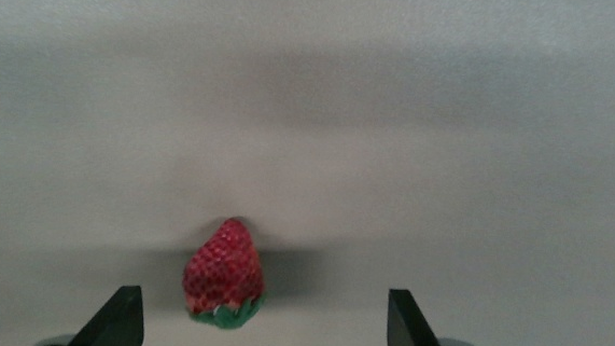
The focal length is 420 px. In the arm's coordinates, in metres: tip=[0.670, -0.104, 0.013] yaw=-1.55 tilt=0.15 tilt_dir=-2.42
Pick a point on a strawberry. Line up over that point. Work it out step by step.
Strawberry: at (223, 284)
Where the gripper would land: (269, 296)
Gap right in the picture ≈ -0.017 m
Gap up in the picture ≈ 0.013 m
Picture right, in the arm's axes = (cos(yaw), sin(yaw)) = (cos(-1.55), sin(-1.55)) = (0.021, -1.000)
Picture up, in the arm's axes = (-sin(yaw), cos(yaw)) = (1.000, 0.021)
Move = gap right · picture right + gap up · picture up = -0.017 · (0.021, -1.000) + 0.013 · (1.000, 0.021) = (0.013, 0.017) m
New position = tip + move = (0.670, -0.104) + (0.013, 0.017) = (0.683, -0.087) m
Length of the move = √(0.013² + 0.017²) = 0.021 m
Lined up before the move (within 0.02 m)? 0.021 ≥ 0.02, so no
